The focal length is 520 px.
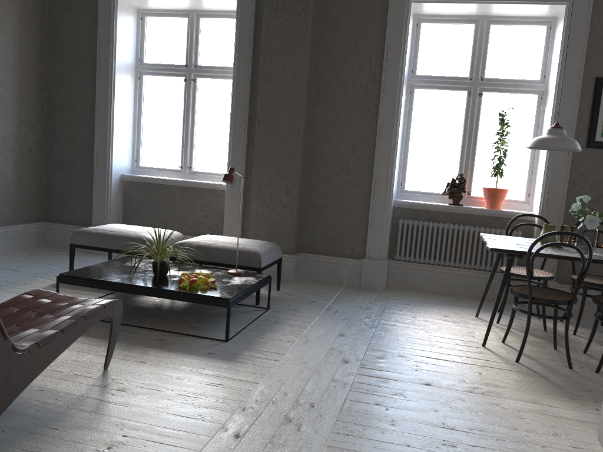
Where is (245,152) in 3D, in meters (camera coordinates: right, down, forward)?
(-0.80, -0.76, 5.34)

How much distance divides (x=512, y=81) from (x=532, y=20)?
0.59 meters

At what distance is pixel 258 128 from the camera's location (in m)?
5.11

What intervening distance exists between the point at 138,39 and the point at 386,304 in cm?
407

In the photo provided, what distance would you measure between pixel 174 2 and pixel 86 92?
1.38 meters

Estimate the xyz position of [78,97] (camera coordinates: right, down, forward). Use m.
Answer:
(-2.71, -1.42, 5.74)

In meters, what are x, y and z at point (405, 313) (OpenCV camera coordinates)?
(0.69, 0.75, 4.44)

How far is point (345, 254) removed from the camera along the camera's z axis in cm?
525

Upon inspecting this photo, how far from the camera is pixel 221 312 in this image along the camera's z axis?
4.06 m

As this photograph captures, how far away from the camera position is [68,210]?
5913mm

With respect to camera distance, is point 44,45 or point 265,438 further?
point 44,45

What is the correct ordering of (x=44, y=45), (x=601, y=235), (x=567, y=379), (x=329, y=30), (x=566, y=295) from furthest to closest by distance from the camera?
(x=44, y=45), (x=329, y=30), (x=601, y=235), (x=566, y=295), (x=567, y=379)

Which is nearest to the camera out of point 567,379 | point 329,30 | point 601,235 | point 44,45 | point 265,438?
point 265,438

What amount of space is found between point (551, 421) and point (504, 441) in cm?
41

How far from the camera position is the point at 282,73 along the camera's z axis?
16.4 feet

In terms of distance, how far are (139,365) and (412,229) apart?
3.13 meters

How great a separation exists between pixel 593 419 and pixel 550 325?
1812 millimetres

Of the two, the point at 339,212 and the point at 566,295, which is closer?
the point at 566,295

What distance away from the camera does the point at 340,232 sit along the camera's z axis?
17.2ft

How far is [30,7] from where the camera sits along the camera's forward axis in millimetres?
5491

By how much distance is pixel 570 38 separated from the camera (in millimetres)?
4575

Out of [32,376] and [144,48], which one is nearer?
[32,376]

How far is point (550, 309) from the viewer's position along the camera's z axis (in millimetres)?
4812
